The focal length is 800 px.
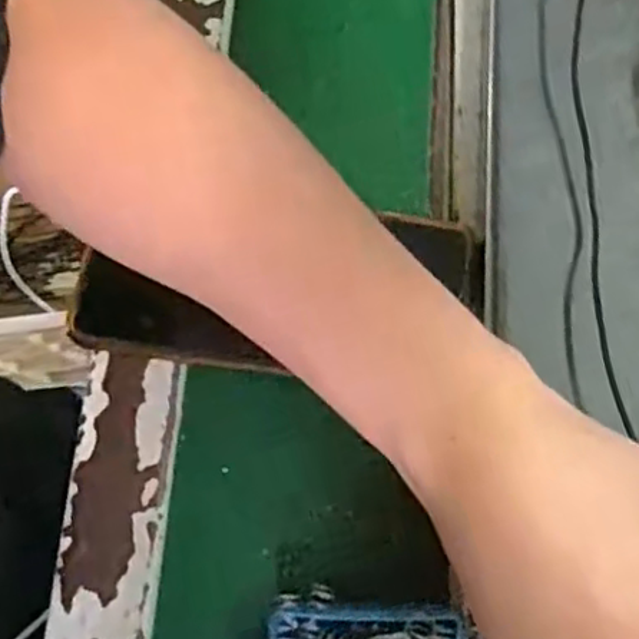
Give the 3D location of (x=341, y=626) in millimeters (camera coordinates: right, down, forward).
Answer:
(10, 112, 303)

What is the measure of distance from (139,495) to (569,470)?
188mm

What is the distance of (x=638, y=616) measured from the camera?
0.683 feet

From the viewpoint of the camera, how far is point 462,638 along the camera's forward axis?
293 mm

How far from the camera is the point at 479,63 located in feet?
1.238

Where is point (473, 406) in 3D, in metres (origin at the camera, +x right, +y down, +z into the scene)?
(0.046, 0.026, 0.236)

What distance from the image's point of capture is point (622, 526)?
0.721ft

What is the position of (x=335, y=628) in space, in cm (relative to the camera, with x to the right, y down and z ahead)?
(0.7, 11.2, 30.3)

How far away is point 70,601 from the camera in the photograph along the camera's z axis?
340 millimetres

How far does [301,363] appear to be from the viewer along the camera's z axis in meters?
0.265

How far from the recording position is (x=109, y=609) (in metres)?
0.335

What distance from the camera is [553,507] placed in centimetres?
21.9

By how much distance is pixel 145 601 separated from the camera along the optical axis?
33.6cm

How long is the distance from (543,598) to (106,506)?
194 millimetres
